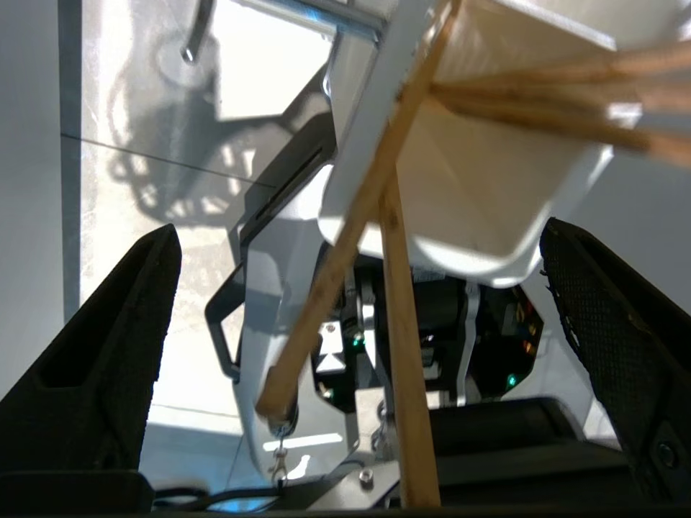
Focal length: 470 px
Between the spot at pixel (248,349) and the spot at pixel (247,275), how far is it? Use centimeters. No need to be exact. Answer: 12 centimeters
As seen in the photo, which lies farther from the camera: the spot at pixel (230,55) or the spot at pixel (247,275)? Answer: the spot at pixel (230,55)
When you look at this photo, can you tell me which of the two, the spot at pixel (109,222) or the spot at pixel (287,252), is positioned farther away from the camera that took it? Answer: the spot at pixel (109,222)
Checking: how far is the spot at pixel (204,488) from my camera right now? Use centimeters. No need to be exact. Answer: 120 centimeters
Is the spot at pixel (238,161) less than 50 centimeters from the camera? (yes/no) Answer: no
